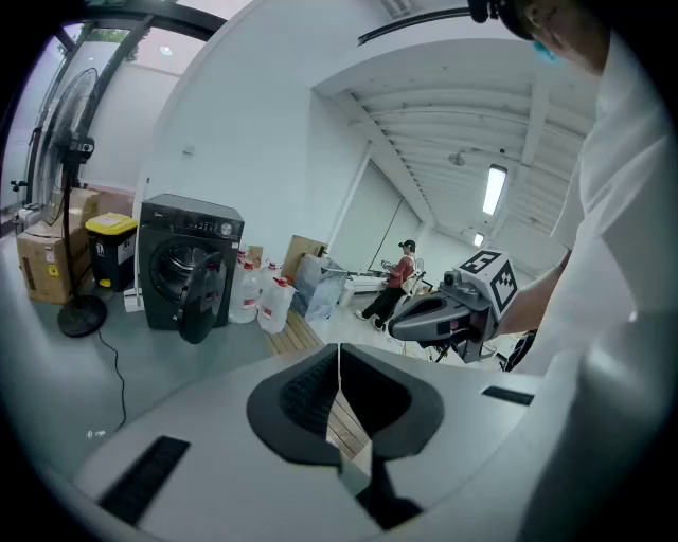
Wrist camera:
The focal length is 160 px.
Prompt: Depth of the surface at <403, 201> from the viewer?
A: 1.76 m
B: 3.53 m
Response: B

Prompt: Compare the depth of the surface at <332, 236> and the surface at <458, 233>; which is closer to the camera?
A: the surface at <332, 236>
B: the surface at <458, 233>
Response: A

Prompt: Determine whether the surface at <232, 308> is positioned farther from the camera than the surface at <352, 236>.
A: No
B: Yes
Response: A

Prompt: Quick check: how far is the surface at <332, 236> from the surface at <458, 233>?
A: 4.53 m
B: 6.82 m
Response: A

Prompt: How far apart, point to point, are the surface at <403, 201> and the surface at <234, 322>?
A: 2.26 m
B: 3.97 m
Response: B

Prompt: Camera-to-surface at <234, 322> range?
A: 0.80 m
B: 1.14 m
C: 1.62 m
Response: B

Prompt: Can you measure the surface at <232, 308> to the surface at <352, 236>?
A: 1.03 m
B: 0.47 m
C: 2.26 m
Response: C

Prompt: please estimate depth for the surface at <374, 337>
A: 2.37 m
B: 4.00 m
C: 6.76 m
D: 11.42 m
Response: A

